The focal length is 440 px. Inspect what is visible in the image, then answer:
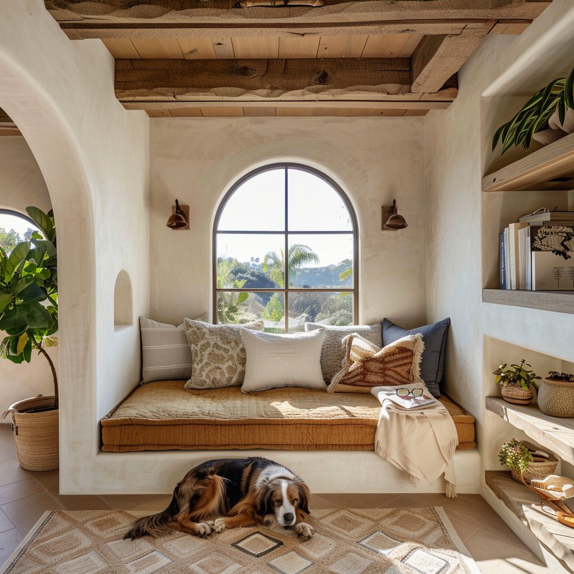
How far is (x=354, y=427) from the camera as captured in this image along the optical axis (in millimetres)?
2604

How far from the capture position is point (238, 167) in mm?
3660

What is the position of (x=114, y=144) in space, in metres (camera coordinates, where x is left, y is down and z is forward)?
(1.11, -0.91, 2.85)

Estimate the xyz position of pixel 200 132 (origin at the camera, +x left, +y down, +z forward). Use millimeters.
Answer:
(708, -1272, 3652)

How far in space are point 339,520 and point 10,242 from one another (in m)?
3.51

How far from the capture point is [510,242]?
90.7 inches

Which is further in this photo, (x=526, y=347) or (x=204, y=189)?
(x=204, y=189)

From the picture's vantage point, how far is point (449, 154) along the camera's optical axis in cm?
303

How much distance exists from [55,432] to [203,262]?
5.29 ft

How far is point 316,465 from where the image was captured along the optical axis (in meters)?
2.60

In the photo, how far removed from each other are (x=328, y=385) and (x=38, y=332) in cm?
202

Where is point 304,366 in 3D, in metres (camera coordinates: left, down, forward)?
(-0.12, 0.56, 3.16)

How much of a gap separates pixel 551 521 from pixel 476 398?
0.76 meters

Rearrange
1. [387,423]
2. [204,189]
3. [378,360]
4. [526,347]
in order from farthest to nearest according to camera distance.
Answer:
[204,189], [378,360], [387,423], [526,347]

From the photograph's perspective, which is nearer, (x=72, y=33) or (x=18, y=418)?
(x=72, y=33)

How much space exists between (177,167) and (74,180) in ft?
4.42

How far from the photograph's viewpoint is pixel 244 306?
3.79 meters

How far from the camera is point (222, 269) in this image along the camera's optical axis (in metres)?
3.81

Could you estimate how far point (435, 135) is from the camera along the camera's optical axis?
3334mm

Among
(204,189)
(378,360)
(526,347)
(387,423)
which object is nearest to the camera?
(526,347)

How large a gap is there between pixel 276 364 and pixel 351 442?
79 centimetres

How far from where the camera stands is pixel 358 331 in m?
3.46

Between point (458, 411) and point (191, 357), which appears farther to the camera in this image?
point (191, 357)
